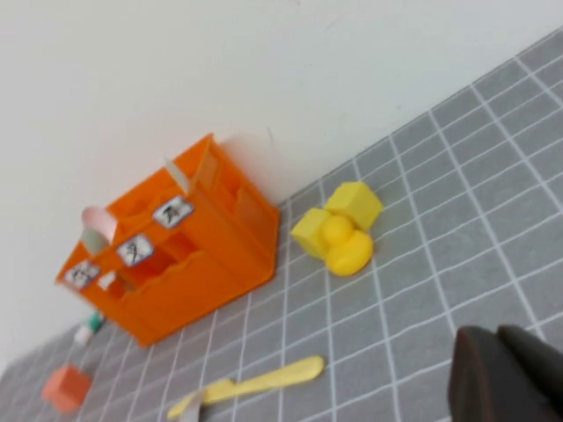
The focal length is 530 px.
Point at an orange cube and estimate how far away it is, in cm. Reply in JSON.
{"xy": [67, 387], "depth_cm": 63.5}
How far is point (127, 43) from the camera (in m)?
0.59
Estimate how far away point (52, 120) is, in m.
0.64
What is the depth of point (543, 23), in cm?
55.7
